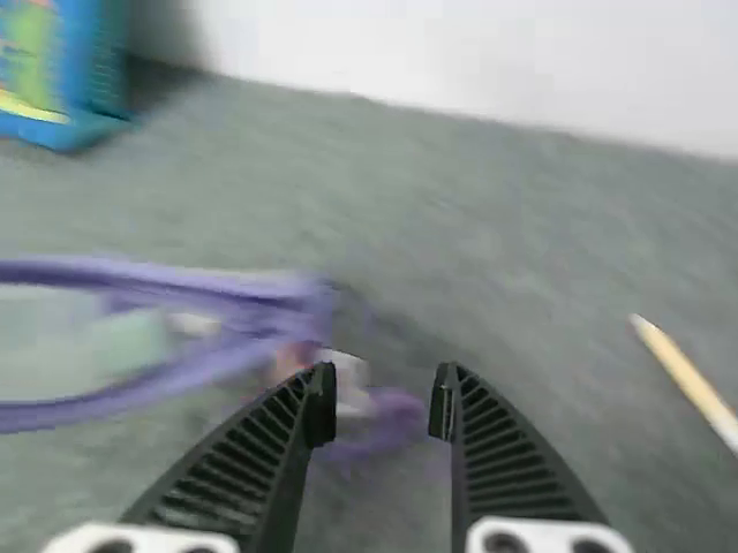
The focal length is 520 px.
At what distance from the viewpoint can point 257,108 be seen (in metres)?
0.456

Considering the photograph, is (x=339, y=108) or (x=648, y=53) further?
(x=339, y=108)

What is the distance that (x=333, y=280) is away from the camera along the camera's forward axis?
13.05 inches

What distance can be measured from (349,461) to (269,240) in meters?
0.165

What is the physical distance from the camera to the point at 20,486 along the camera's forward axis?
0.892 ft

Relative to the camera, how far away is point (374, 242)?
347mm

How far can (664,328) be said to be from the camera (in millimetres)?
286

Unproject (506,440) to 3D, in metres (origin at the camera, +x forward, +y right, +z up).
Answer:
(0.098, 0.024, -0.031)

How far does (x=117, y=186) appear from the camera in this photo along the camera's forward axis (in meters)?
0.412

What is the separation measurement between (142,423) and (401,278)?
0.556 feet

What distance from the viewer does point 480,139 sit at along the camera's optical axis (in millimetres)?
398

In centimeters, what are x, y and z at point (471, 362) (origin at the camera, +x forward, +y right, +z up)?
(28.7, 5.0, -4.7)

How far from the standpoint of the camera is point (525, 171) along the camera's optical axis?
37.2 cm

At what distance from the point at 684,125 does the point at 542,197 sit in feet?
0.396

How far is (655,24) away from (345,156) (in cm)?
22.5

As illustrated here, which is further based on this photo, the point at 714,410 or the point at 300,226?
the point at 300,226

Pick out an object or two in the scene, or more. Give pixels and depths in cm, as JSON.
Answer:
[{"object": "blue box", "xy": [52, 69], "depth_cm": 43.6}]

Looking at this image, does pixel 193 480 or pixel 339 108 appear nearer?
pixel 193 480
